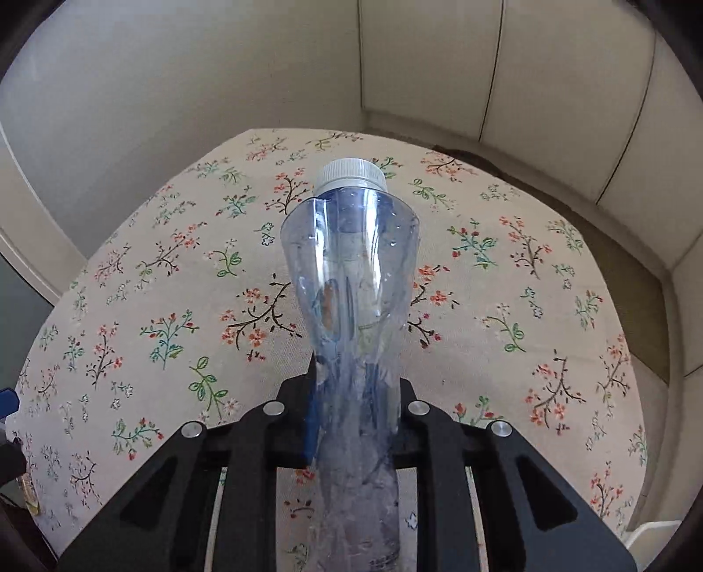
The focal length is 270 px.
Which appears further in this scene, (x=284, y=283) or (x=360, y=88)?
(x=360, y=88)

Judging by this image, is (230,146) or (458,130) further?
(458,130)

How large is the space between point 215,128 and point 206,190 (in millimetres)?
286

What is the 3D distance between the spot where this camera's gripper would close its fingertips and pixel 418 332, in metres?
0.047

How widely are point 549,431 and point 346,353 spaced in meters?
0.144

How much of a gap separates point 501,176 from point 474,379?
74.4 cm

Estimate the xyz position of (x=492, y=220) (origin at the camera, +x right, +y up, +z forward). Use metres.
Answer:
(0.118, 0.057, 0.190)

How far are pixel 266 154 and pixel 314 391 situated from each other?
0.269 metres

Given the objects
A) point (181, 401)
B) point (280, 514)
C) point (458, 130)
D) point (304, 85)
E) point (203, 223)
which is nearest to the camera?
point (280, 514)

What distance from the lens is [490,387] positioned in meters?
0.132

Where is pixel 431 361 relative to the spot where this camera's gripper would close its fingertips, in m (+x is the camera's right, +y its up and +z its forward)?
(0.046, -0.003, 0.013)

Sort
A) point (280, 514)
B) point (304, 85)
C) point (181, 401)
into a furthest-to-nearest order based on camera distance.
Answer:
point (304, 85), point (181, 401), point (280, 514)

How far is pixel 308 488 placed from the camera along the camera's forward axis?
0.112 metres

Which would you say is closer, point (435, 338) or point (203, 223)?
point (435, 338)

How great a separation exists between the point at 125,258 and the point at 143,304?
7.9 cm

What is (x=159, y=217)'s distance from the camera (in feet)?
0.758

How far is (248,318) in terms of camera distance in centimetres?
16.4

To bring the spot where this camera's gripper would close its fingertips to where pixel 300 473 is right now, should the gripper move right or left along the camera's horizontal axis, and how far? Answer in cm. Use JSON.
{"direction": "left", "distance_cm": 2.5}

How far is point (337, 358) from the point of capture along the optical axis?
80mm

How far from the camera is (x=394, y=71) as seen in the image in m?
0.581

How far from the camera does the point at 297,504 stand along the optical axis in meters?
0.107

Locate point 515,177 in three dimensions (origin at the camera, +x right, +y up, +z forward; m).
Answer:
(0.508, 0.342, 0.643)

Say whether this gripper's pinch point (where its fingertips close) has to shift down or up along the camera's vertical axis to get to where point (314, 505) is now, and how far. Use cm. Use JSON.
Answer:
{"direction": "down", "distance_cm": 7.3}

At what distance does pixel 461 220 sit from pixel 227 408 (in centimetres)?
20.4

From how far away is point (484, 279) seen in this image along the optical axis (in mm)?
165

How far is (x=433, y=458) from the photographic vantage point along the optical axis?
0.176 feet

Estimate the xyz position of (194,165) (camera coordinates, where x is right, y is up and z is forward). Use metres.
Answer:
(-0.195, 0.162, 0.282)
